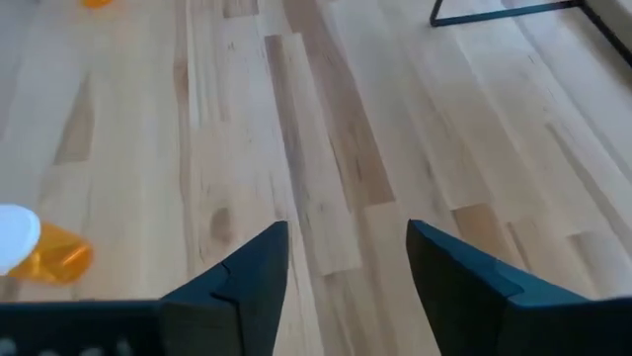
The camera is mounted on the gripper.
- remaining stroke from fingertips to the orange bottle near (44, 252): 8.9 centimeters
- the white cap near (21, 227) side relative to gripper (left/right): left
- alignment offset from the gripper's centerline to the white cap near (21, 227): 20.1 centimeters to the left, 4.4 centimeters down
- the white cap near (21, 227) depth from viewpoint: 20.1 centimeters
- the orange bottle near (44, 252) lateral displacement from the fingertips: 20.1 centimeters to the left
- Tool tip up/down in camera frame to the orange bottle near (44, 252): down
